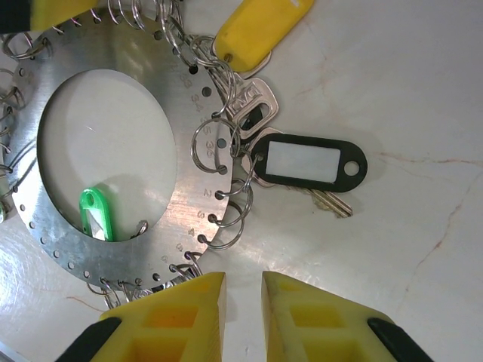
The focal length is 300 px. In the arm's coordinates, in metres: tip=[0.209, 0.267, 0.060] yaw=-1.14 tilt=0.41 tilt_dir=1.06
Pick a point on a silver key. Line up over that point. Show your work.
Silver key: at (326, 200)
Going straight down, the gripper lands at: (268, 239)
Gap right in the image ≈ 0.025 m
Gap up in the image ≈ 0.021 m
Image right, in the arm's axes = (cos(yaw), sin(yaw)) = (cos(-1.14), sin(-1.14)) = (0.418, -0.909)
Image up, in the arm's axes = (-sin(yaw), cos(yaw)) = (0.909, 0.418)
Move = gap right × image right + gap up × image up = 0.025 × (0.418, -0.909) + 0.021 × (0.909, 0.418) = (0.030, -0.014) m
New position = tip + move = (0.209, 0.267) + (0.030, -0.014) = (0.239, 0.253) m
Distance to move = √(0.030² + (-0.014)²) = 0.033 m
Lined up to begin with (within 0.02 m)? 0.033 ≥ 0.02, so no
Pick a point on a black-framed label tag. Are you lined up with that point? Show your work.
Black-framed label tag: at (334, 180)
Going straight down, the gripper lands at: (268, 239)
Gap right in the image ≈ 0.028 m
Gap up in the image ≈ 0.029 m
Image right, in the arm's axes = (cos(yaw), sin(yaw)) = (cos(-1.14), sin(-1.14)) = (0.418, -0.909)
Image up, in the arm's axes = (-sin(yaw), cos(yaw)) = (0.909, 0.418)
Move = gap right × image right + gap up × image up = 0.028 × (0.418, -0.909) + 0.029 × (0.909, 0.418) = (0.038, -0.013) m
New position = tip + move = (0.209, 0.267) + (0.038, -0.013) = (0.247, 0.254) m
Distance to move = √(0.038² + (-0.013)²) = 0.040 m
Lined up (within 0.02 m)? 0.040 ≥ 0.02, so no
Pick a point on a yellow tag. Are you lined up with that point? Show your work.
Yellow tag: at (260, 23)
Going straight down, the gripper lands at: (268, 239)
Gap right in the image ≈ -0.004 m
Gap up in the image ≈ 0.093 m
Image right, in the arm's axes = (cos(yaw), sin(yaw)) = (cos(-1.14), sin(-1.14)) = (0.418, -0.909)
Image up, in the arm's axes = (-sin(yaw), cos(yaw)) = (0.909, 0.418)
Move = gap right × image right + gap up × image up = -0.004 × (0.418, -0.909) + 0.093 × (0.909, 0.418) = (0.083, 0.043) m
New position = tip + move = (0.209, 0.267) + (0.083, 0.043) = (0.292, 0.310) m
Distance to move = √(0.083² + 0.043²) = 0.093 m
Lined up (within 0.02 m)? 0.093 ≥ 0.02, so no
